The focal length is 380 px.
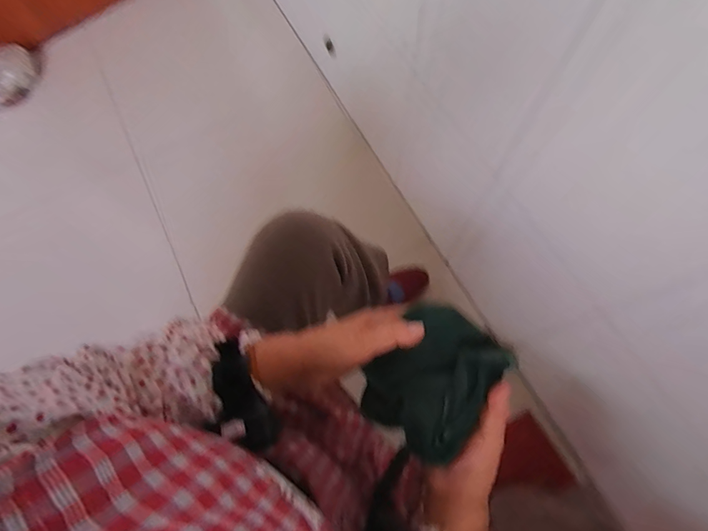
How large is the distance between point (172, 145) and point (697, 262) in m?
1.224

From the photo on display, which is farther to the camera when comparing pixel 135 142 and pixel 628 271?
pixel 135 142

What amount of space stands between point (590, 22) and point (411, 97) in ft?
1.406

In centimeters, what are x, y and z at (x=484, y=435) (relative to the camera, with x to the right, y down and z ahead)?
(12.4, 16.1, 36.4)

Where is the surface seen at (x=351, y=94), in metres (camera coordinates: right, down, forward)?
(-0.008, -0.463, 1.037)

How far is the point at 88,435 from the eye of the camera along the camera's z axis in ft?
0.685

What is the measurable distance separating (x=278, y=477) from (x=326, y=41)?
104.4cm

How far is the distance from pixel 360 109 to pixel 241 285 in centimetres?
72.9

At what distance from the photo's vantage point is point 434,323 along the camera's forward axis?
1.306ft

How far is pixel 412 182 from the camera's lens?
992mm

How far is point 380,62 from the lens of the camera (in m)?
0.842

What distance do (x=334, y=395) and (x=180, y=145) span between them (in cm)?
95.2

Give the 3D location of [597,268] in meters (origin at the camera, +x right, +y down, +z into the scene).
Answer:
(0.342, 0.005, 0.539)

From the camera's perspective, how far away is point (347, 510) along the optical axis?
41.6 centimetres

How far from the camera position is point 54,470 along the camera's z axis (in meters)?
0.180

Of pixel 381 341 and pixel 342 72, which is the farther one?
pixel 342 72

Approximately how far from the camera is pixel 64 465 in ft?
0.607

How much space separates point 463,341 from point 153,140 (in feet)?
3.612

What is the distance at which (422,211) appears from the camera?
101.1 cm

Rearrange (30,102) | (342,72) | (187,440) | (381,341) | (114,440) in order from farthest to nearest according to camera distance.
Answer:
(30,102)
(342,72)
(381,341)
(187,440)
(114,440)

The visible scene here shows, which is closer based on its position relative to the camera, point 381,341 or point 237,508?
point 237,508

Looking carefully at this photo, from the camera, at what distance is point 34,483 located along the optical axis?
0.171m

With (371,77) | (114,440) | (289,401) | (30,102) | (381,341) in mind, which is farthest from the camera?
(30,102)
